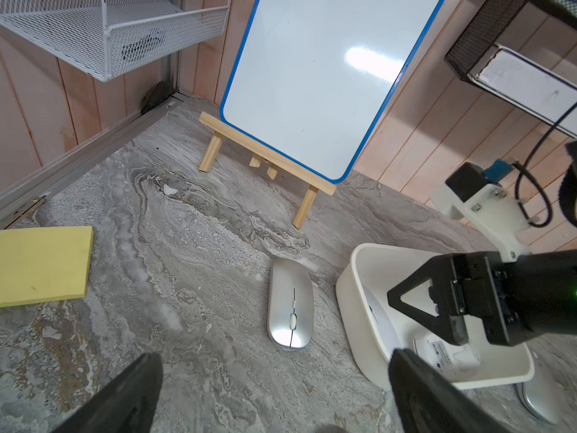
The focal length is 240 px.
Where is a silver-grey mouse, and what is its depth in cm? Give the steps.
Pixel: (290, 300)
Edges: (289, 348), (292, 261)
Size in pixels = sqrt((292 - 289)**2 + (348 - 261)**2) = 87 px
Actual size ~ 10.2 cm
Depth = focal length * actual size / size in pixels = 240 * 10.2 / 87 = 28.1 cm
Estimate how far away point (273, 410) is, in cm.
22.9
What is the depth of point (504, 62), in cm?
31.5
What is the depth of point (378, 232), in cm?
46.0
